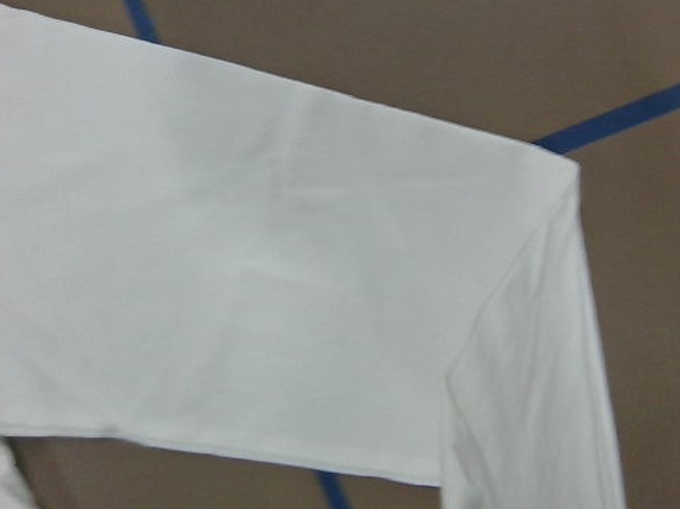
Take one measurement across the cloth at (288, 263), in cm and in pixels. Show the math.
True size ≈ 17.8 cm
Edges: (246, 458), (326, 90)
Apparent size = sqrt((326 - 246)^2 + (458 - 90)^2) = 377 px
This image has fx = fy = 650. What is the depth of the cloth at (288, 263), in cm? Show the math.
Distance = focal length * true size / apparent size = 650 * 17.8 / 377 = 30.7 cm
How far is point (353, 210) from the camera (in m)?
0.295
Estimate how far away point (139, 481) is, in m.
0.318
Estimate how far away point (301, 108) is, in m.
0.296
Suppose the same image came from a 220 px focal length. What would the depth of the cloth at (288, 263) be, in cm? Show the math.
Distance = focal length * true size / apparent size = 220 * 17.8 / 377 = 10.4 cm
